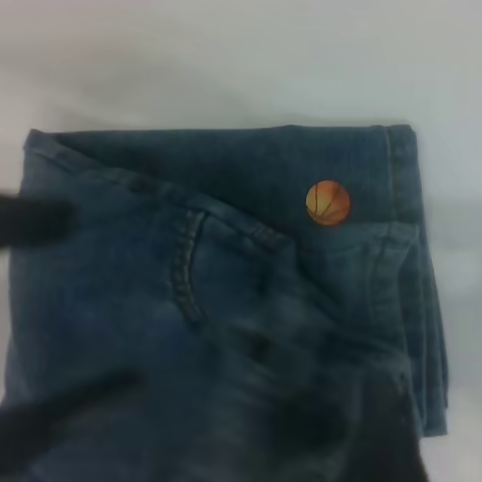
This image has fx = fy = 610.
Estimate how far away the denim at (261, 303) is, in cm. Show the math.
Real size ≈ 25.0 cm
Opposite edges: (11, 306), (438, 302)
Size in pixels = √((438 − 11)² + (306 − 302)²) = 427 px
Distance = focal length × real size ÷ size in pixels = 610 × 25.0 ÷ 427 = 35.7 cm
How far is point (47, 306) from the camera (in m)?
0.352
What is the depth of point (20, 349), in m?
0.353
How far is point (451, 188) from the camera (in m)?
0.375
